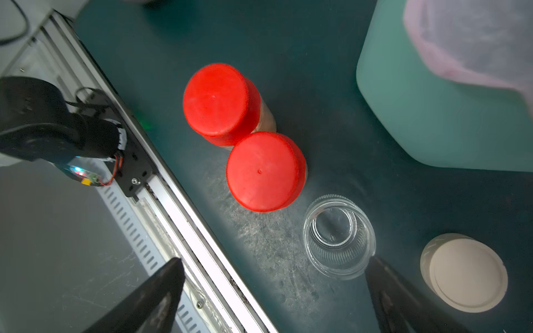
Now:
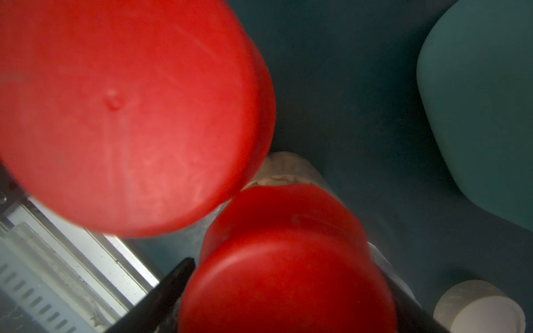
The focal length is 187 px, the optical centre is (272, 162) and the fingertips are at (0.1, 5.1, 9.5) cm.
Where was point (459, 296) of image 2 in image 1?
[434, 244]
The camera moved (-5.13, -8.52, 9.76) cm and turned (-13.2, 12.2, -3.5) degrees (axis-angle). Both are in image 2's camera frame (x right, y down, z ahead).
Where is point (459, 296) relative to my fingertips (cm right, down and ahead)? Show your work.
Same point in image 1: (434, 244)
Lens distortion: small
With the camera's turn undone = (434, 244) rotated by (13.2, -12.2, 3.5) degrees = (364, 196)
Shift in y = 196 − 296 = -100 px
Pixels from centre = 196 − 162 = 34 px
Depth = (focal length × move down − pixels from centre × move ahead) / shift = (187 × (-8.52) − 34 × 9.76) / (-100) = (-1593.24 − 331.84) / (-100) = -1925.08 / (-100) = 19.3 cm
Right of the camera ≈ 19.2 cm
Down from the camera ≈ 13.1 cm
Offset = (right, down, depth) − fingertips = (19.2, 13.1, 19.3) − (0.1, 5.1, 9.5) = (19.1, 8.0, 9.8) cm
Is that point where the fingertips would close? no
